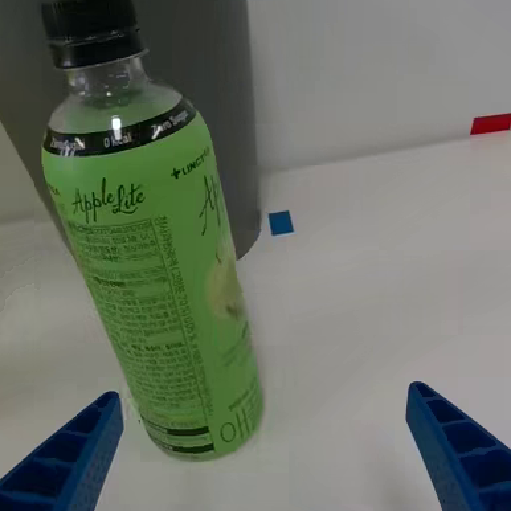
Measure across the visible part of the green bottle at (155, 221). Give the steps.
True size ≈ 5.9 cm
Opposite edges: (70, 239), (224, 207)
Size in pixels = sqrt((224 - 70)^2 + (239 - 207)^2) = 157 px
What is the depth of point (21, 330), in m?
0.37
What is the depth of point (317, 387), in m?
0.28
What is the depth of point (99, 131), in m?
0.17
